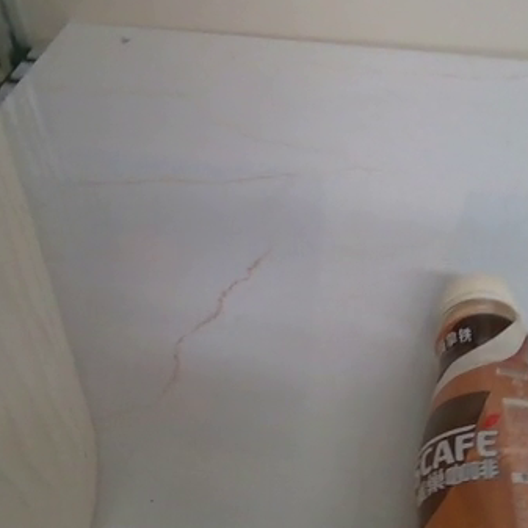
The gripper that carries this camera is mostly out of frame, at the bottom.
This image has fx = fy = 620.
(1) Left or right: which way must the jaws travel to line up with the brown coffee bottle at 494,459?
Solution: Right.
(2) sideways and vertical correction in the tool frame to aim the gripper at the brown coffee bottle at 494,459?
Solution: Right by 7.8 cm, down by 5.9 cm.
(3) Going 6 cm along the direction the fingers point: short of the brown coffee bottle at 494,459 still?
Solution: Yes.
